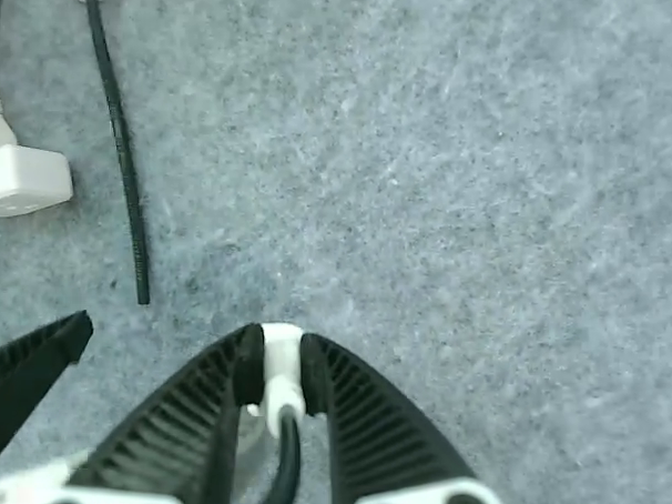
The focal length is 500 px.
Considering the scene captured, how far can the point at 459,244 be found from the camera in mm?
195

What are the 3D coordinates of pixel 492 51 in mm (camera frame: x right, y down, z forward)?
(55, -70, 178)

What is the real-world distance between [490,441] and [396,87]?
0.481 feet

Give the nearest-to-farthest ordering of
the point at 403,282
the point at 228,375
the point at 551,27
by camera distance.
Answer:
the point at 228,375
the point at 551,27
the point at 403,282

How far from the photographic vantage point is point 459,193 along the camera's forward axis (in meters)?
0.191

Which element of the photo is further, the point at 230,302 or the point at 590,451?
the point at 230,302

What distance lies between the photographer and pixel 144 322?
26.5 cm

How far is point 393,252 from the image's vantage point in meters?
0.206

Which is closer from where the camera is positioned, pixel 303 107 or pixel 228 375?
pixel 228 375

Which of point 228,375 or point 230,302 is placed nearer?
point 228,375

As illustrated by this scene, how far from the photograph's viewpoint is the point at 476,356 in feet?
0.662

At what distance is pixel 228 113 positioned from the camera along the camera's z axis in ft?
0.730

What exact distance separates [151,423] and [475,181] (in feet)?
0.463

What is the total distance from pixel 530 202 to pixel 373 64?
0.079 meters

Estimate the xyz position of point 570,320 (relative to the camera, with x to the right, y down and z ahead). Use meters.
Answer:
(0.085, 0.025, 0.186)

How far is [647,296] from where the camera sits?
175 mm

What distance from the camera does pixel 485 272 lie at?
0.193 metres

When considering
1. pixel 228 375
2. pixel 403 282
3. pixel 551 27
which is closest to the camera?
pixel 228 375

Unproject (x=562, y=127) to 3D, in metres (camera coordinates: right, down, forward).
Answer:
(0.077, -0.043, 0.174)

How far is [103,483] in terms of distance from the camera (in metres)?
0.077

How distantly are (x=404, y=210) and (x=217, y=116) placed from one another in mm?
95

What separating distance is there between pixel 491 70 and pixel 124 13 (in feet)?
0.554

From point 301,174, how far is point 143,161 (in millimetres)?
85
